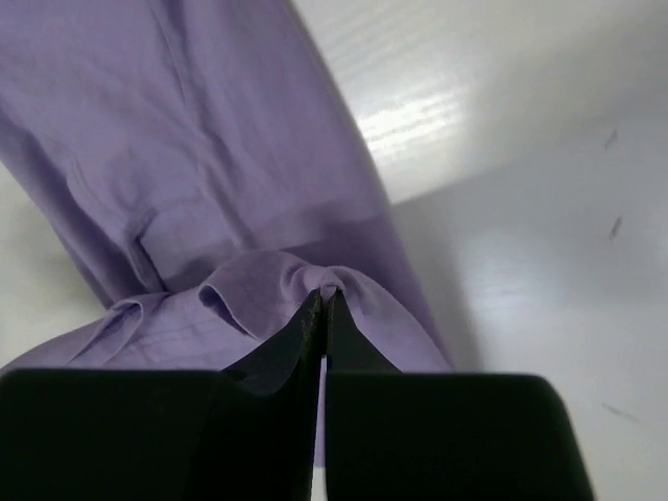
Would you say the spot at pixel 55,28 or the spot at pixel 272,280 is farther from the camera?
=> The spot at pixel 55,28
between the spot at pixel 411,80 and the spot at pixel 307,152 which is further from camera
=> The spot at pixel 307,152
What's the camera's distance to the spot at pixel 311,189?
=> 21.3 cm
